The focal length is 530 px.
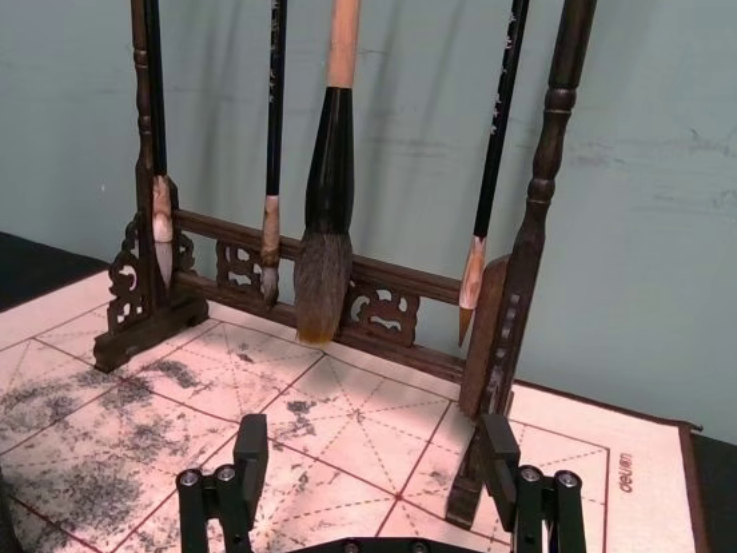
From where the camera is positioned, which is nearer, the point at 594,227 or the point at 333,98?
the point at 333,98

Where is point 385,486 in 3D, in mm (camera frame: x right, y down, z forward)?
(9, 113, 285)

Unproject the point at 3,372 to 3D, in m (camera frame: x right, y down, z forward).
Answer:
(-0.247, 0.065, 0.345)

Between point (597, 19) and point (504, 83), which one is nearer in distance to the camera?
point (504, 83)

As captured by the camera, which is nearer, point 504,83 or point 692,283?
point 504,83

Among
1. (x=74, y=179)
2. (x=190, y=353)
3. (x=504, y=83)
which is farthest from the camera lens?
(x=74, y=179)

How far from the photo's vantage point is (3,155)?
1.783 feet

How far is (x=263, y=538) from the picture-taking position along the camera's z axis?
0.25 metres

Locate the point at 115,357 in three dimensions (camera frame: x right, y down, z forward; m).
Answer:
(-0.175, 0.056, 0.358)

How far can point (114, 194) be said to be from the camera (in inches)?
19.82

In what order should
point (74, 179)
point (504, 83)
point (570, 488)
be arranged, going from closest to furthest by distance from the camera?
1. point (570, 488)
2. point (504, 83)
3. point (74, 179)

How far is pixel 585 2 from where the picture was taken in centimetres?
21.3

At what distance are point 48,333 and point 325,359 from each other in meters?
0.21

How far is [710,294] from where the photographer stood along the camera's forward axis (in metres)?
0.34

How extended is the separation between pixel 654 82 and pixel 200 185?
35.3cm

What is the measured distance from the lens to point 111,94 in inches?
18.40

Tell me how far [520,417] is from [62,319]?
356mm

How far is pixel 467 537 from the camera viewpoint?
0.853ft

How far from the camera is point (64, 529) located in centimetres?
24.1

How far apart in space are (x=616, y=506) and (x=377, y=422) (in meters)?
0.14

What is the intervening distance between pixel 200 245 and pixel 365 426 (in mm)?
243

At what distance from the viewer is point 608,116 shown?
327mm

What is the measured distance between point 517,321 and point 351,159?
0.12m
